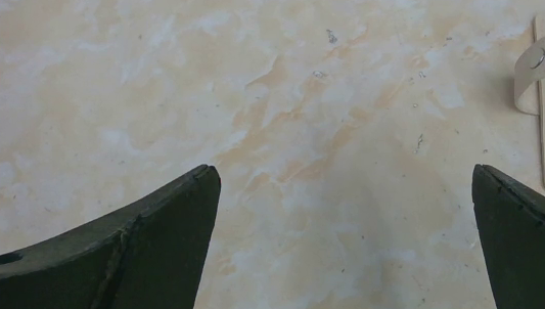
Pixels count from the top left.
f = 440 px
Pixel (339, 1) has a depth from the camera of 26.0 cm.
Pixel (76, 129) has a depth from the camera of 27.2 cm.
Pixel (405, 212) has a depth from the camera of 21.4 cm.
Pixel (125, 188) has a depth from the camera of 25.4 cm.
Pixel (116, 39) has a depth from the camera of 28.7 cm.
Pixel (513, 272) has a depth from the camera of 10.7 cm.
